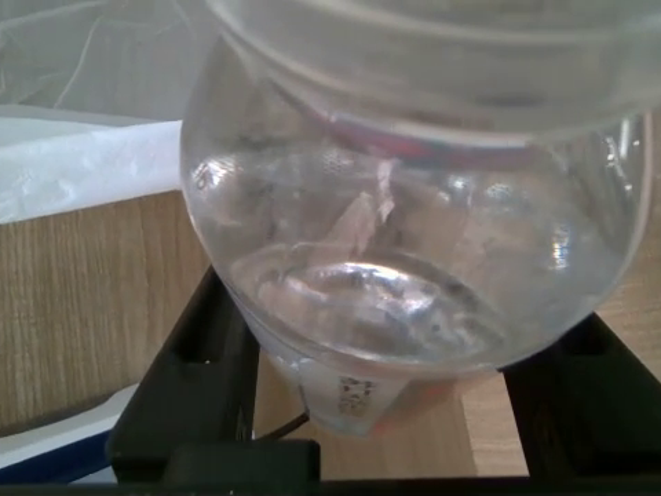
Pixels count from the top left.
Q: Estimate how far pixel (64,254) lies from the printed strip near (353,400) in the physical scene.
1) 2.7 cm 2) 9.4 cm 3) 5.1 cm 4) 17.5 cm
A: 4
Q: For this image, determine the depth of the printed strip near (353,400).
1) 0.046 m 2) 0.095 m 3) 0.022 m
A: 2
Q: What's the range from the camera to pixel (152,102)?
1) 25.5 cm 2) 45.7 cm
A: 1
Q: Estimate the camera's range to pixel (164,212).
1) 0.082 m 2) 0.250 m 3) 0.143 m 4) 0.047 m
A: 2
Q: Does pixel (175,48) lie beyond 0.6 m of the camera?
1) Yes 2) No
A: 2
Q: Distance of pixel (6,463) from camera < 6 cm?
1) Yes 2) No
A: 2
